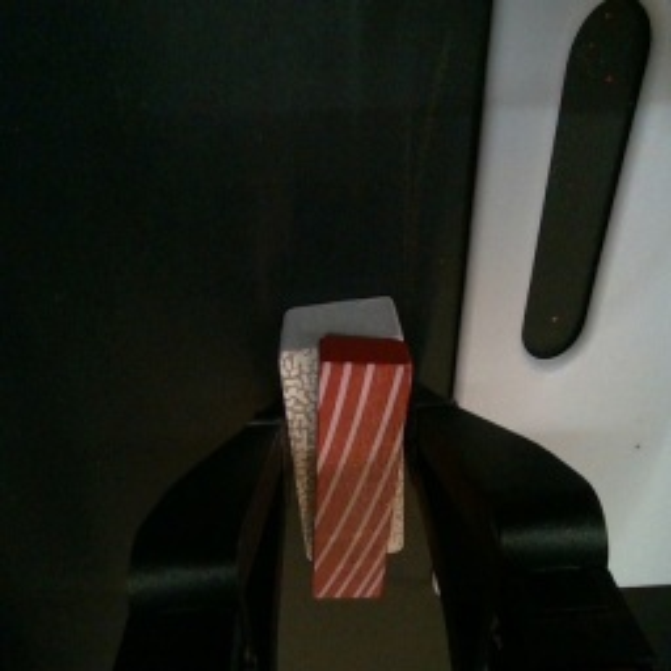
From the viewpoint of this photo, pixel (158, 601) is 6.9cm away.
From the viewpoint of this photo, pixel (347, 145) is 11.8cm away.
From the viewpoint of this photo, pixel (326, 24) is 10.6cm away.
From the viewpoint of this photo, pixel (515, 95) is 11.2cm away.
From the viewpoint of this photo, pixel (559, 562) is 7.1cm away.
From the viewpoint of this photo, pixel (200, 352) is 14.4cm away.
